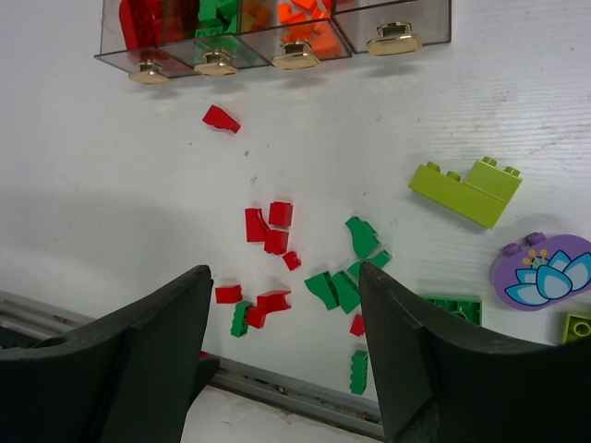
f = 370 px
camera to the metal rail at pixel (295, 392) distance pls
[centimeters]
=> ~33.9 cm.
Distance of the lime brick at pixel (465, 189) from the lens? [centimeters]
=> ~25.1 cm.
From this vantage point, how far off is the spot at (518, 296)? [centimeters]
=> ~23.8 cm.
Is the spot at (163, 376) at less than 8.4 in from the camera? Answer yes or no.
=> Yes.
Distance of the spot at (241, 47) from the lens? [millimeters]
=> ~307 mm.
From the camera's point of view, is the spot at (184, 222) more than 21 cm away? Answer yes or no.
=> Yes.
